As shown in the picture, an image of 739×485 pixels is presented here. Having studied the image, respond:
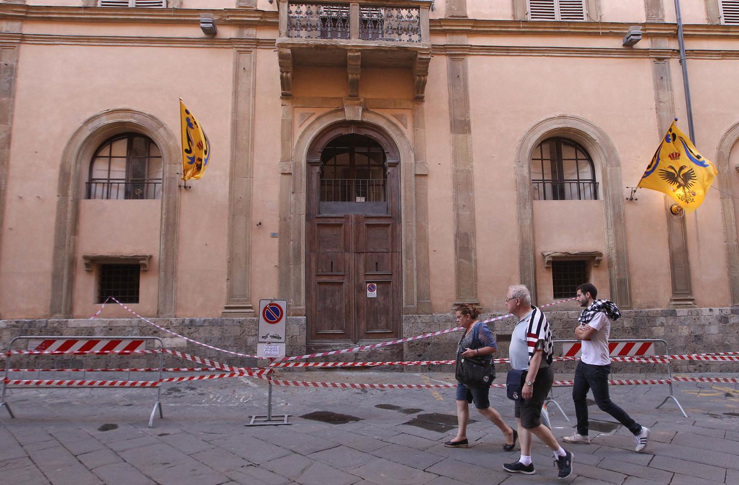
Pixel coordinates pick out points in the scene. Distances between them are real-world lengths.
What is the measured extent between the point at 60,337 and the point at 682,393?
10.1 metres

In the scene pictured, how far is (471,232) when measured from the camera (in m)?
10.6

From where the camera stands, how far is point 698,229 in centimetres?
1106

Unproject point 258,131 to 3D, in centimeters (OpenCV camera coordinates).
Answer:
(-255, -255, 1068)

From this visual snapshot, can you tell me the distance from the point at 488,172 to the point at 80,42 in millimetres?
9865

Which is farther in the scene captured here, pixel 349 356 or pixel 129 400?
pixel 349 356

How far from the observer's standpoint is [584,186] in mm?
11570

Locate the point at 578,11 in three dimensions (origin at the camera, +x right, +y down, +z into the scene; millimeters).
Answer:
(5303, -5870, 11844)

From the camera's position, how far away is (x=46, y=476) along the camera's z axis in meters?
4.24

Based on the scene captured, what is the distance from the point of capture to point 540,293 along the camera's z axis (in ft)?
35.0

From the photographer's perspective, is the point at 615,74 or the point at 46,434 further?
the point at 615,74

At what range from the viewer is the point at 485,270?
1056cm

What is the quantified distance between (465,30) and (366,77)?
8.85 ft

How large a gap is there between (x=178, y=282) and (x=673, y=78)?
12726 mm

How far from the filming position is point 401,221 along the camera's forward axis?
10711 mm

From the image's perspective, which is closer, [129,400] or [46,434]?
[46,434]

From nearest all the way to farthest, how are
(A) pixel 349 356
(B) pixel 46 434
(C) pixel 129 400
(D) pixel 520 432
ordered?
1. (D) pixel 520 432
2. (B) pixel 46 434
3. (C) pixel 129 400
4. (A) pixel 349 356

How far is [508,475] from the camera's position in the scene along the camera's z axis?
4266mm

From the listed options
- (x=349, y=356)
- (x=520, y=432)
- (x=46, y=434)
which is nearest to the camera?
(x=520, y=432)

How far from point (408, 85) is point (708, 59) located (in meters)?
7.67

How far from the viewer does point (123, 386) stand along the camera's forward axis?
6.56 m

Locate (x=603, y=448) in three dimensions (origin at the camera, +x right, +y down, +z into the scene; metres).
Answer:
(2.55, 2.25, 5.09)

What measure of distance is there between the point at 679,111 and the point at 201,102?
11460mm
